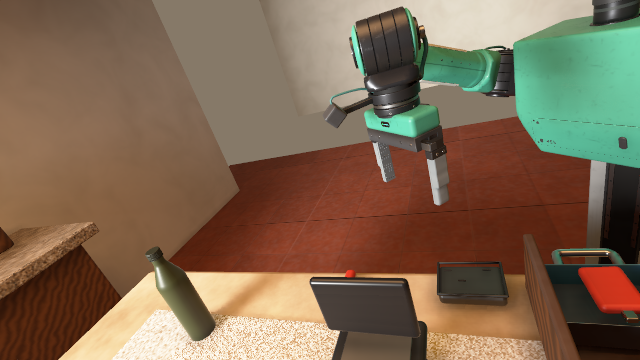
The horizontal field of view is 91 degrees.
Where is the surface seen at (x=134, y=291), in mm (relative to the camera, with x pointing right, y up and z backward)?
(-643, -387, -1090)

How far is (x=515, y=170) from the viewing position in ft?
8.520

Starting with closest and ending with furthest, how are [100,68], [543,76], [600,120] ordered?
[600,120]
[543,76]
[100,68]

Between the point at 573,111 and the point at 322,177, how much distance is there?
298.6 cm

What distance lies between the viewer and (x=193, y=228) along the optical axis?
130.70 inches

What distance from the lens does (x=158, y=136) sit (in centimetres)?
306.1

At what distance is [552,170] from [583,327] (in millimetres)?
2433

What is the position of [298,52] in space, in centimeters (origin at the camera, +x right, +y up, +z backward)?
(-43.3, 257.0, -633.8)

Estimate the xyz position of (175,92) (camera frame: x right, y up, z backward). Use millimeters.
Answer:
(-1521, 921, -3309)

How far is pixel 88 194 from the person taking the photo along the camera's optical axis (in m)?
2.434

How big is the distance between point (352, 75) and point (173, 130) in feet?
13.119

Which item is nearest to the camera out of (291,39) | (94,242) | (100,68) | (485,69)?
(485,69)

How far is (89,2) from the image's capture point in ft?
8.556

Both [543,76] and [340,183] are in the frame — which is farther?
[340,183]

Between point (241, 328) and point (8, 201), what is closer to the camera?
point (241, 328)

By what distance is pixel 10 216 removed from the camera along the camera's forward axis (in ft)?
6.577

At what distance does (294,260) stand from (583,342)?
2.043m

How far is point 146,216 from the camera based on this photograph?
112.24 inches

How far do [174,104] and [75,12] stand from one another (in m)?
1.042

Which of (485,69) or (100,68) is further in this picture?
(100,68)

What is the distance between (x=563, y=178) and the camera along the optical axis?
7.606 feet

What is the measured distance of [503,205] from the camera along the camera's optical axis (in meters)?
2.251

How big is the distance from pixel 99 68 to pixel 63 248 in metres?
1.727
